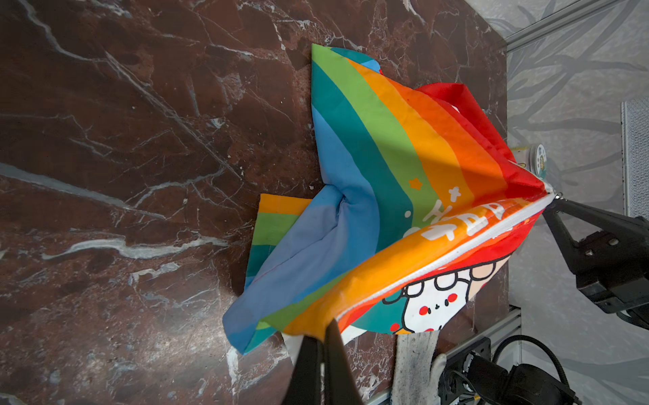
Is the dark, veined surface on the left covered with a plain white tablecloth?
No, it is a bare reddish-brown surface with a marble-like pattern.

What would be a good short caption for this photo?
Grippers holding a colorful striped cloth

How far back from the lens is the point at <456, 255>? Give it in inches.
5.9

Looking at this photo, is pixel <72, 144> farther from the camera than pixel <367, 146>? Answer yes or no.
no

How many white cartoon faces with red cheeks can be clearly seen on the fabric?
One

